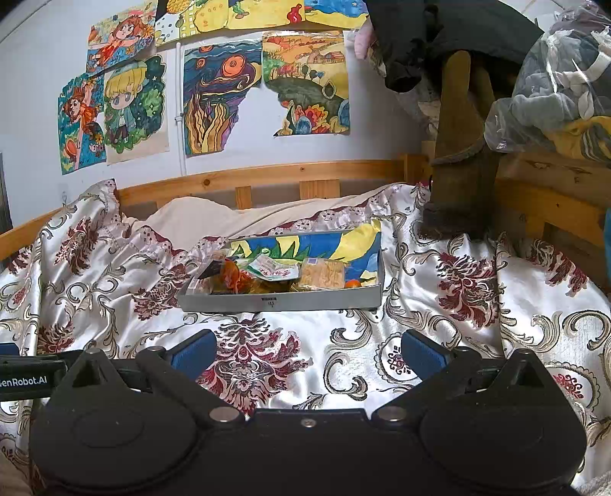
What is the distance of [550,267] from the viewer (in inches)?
11.29

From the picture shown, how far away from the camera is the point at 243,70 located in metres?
0.717

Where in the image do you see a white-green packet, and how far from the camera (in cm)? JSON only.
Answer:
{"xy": [273, 272], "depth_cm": 48.3}

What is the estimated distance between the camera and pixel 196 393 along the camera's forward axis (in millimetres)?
62

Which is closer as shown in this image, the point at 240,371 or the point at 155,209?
the point at 240,371

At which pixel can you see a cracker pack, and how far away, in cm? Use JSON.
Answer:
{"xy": [325, 273], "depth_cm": 46.7}

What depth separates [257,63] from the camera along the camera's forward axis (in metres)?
0.713

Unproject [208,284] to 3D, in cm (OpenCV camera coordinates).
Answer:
(-17.9, 3.7, 48.8)

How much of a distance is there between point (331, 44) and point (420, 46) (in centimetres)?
43.5

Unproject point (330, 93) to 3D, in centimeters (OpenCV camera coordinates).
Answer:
(6.6, -52.5, 76.9)

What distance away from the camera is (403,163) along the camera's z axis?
2.655 ft

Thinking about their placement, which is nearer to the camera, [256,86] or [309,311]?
[309,311]

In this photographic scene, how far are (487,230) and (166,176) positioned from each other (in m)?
0.904

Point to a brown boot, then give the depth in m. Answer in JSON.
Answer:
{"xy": [458, 153], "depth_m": 0.411}

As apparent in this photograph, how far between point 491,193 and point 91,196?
95.9 cm

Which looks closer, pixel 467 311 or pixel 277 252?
pixel 467 311

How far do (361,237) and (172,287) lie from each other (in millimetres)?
406

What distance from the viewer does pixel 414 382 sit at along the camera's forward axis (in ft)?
0.926

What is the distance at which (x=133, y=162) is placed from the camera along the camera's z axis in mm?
782

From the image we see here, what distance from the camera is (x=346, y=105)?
0.787 meters
